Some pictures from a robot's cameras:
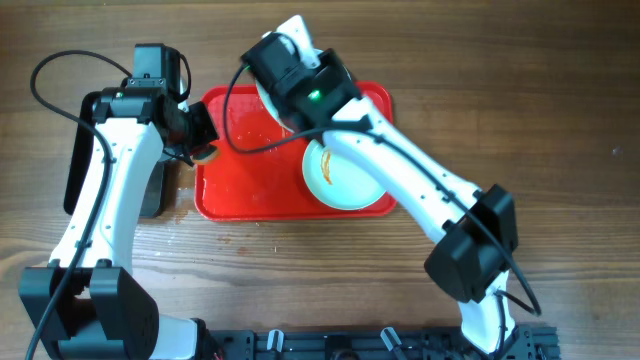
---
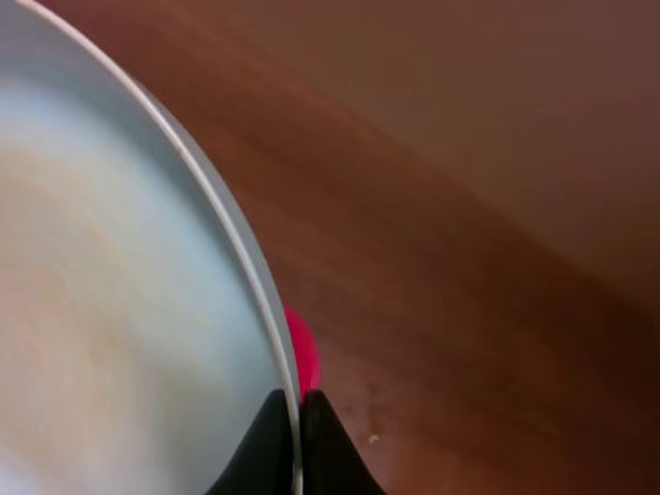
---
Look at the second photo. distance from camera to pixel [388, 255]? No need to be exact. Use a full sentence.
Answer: From where the picture was taken, pixel [388, 255] is about 0.44 m away.
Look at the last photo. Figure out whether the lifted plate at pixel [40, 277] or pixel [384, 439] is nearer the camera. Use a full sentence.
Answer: Comparing pixel [384, 439] and the lifted plate at pixel [40, 277], the smaller distance from the camera belongs to the lifted plate at pixel [40, 277].
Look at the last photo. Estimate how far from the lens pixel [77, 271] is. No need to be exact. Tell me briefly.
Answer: The depth of pixel [77, 271] is 0.11 m.
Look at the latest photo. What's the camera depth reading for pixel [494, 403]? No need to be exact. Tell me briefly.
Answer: Pixel [494, 403] appears at a camera distance of 0.48 m.
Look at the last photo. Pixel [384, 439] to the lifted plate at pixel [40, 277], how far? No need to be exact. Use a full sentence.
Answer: The actual distance between pixel [384, 439] and the lifted plate at pixel [40, 277] is close to 0.33 m.
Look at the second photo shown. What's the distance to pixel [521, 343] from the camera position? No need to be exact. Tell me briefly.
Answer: Measured from the camera, pixel [521, 343] is 0.54 m away.
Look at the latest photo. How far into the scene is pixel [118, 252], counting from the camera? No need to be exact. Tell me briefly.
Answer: Pixel [118, 252] sits 0.11 m from the camera.
